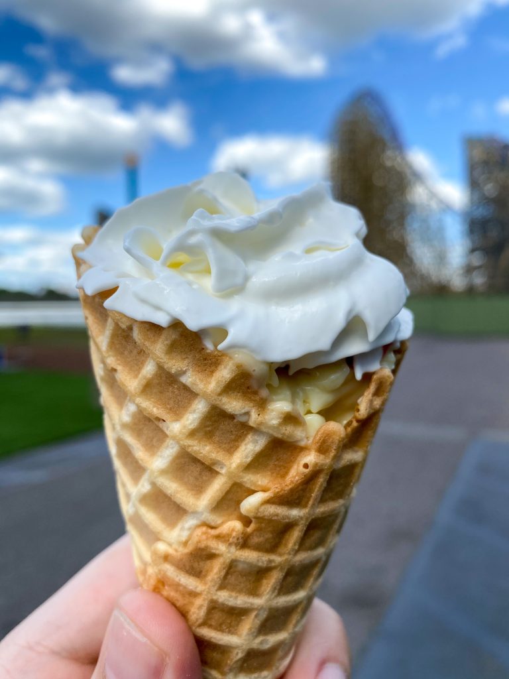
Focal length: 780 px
1. Work out how far the whipped cream swirl at <252, 273> is from the surface at <128, 425>.
44 mm
2. Give me the direct distance from the surface at <179, 198> to the surface at <241, 465>.
62 mm
3. what depth is the surface at <241, 465> at
159 mm
4. Tell me if the surface at <179, 198> is nearer to the camera than 300 mm. Yes or no?
yes
5. How far away does the whipped cream swirl sit from the point where this was shot?
160 mm
6. Checking: how far is the surface at <128, 425> from my camera right now?
172 mm
7. Can you tell how far the surface at <260, 298> is from the camera?
156 mm
